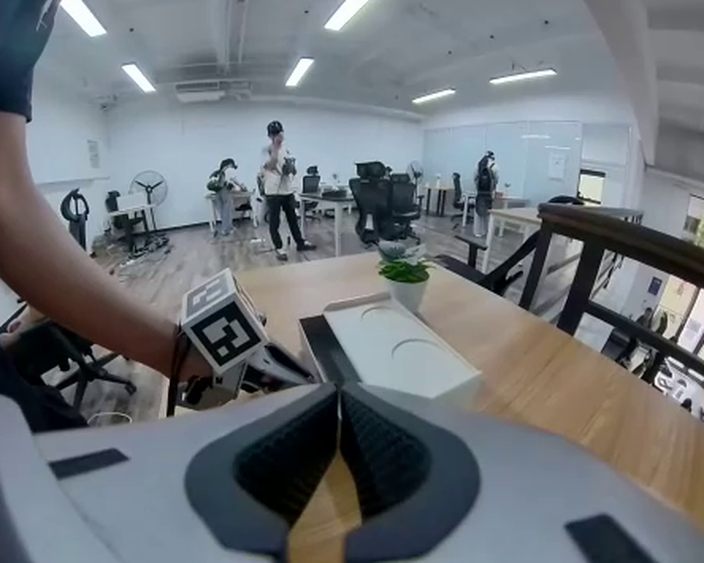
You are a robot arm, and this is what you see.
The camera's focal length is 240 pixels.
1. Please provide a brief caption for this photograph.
Gripper at an office desk
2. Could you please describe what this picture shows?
A gripper is positioned over a wooden table in a bright office, where a person's arm, a shallow white box and a potted plant are nearby and several people stand in the background.
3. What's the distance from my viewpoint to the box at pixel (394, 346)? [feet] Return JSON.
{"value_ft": 1.2}
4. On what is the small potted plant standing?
The small potted plant is standing on the wooden table.
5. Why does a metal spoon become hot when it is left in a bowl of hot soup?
Heat is transferred from the soup through the metal by conduction.
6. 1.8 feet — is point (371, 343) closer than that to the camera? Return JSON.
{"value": true}
